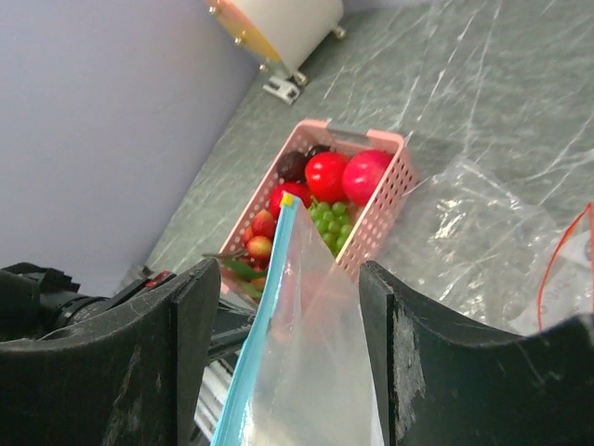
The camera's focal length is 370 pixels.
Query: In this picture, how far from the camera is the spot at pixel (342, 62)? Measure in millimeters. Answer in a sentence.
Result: The camera sees the spot at pixel (342, 62) at a depth of 731 millimeters.
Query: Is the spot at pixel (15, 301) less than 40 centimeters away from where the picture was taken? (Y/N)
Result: Y
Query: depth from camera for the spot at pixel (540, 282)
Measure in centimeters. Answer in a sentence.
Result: The distance from the camera to the spot at pixel (540, 282) is 36.9 centimeters.
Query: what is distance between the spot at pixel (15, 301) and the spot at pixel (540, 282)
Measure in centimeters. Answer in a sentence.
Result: A string stretched from the spot at pixel (15, 301) to the spot at pixel (540, 282) would measure 46.6 centimeters.
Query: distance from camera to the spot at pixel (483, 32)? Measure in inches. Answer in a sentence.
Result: The camera is separated from the spot at pixel (483, 32) by 21.7 inches.
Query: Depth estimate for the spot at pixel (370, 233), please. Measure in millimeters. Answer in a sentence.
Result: Measured from the camera, the spot at pixel (370, 233) is 464 millimeters away.
